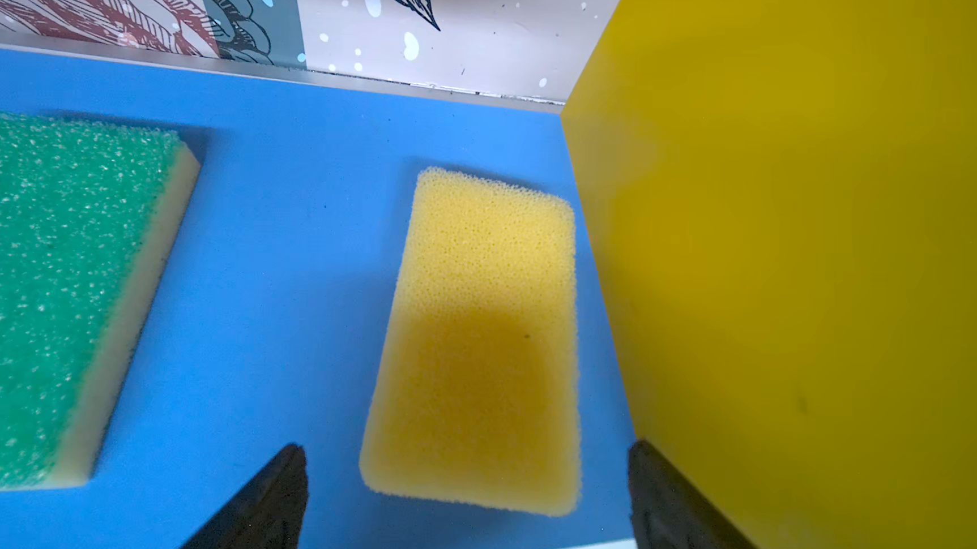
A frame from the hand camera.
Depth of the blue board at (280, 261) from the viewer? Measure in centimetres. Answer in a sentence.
The camera is separated from the blue board at (280, 261) by 15.8 cm.

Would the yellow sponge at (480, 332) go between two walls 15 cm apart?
Yes.

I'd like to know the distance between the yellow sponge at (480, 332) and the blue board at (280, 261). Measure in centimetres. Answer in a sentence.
The direct distance between the yellow sponge at (480, 332) and the blue board at (280, 261) works out to 8.7 cm.

